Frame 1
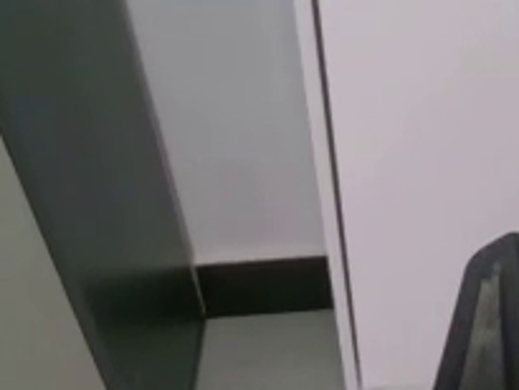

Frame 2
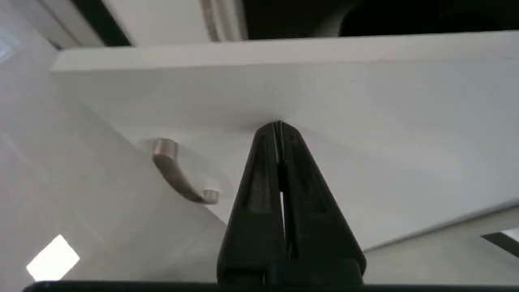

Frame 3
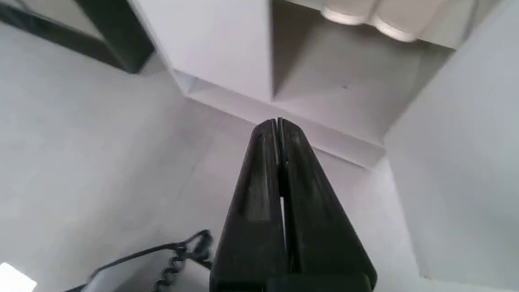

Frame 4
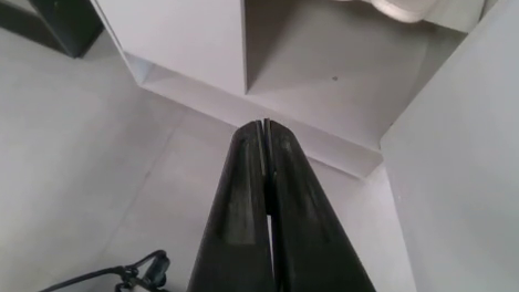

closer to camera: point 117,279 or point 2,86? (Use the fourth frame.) point 117,279
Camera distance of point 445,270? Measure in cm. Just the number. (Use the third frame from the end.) 73.2
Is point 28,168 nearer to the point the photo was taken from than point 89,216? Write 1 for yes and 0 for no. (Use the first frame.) 1
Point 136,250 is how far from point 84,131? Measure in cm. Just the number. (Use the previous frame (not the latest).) 39.3
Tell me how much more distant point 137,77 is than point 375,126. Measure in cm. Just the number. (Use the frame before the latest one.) 26.1
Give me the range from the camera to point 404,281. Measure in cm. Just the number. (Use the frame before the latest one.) 64.2
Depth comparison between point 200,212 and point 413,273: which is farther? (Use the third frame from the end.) point 200,212
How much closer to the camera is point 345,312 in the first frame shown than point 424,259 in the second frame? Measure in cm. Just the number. 15.8
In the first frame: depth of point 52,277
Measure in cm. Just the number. 59.0
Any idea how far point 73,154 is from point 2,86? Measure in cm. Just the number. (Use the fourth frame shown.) 29.1
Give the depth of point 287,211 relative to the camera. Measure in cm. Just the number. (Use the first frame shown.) 89.1
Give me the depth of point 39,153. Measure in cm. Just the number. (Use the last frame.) 79.7
